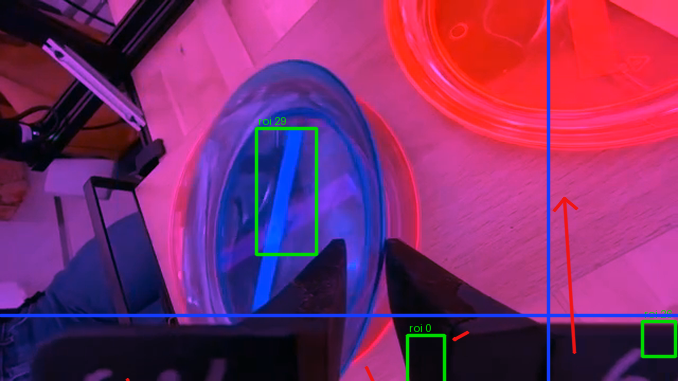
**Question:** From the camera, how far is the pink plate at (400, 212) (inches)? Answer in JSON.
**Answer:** {"answer_in": 6.2}

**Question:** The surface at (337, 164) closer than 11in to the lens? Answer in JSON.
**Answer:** {"answer": true}

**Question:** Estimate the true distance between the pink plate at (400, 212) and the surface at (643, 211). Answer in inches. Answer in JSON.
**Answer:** {"answer_in": 3.5}

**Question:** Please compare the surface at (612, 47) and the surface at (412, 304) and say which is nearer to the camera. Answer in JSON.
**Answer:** {"answer": "surface at (412, 304)"}

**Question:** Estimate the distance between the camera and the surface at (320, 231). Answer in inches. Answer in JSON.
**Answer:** {"answer_in": 6.8}

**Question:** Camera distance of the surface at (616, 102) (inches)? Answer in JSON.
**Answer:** {"answer_in": 5.2}

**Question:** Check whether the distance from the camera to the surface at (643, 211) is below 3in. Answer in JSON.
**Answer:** {"answer": false}

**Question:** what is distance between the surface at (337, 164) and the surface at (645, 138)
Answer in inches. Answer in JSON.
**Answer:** {"answer_in": 4.7}

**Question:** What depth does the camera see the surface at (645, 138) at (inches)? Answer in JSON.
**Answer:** {"answer_in": 4.8}

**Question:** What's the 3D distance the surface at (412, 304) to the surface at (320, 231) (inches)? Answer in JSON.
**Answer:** {"answer_in": 4.0}

